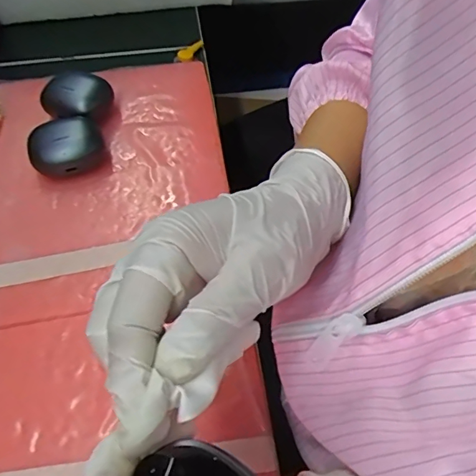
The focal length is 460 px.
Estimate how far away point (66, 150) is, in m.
0.357
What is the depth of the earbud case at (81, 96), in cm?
40.2
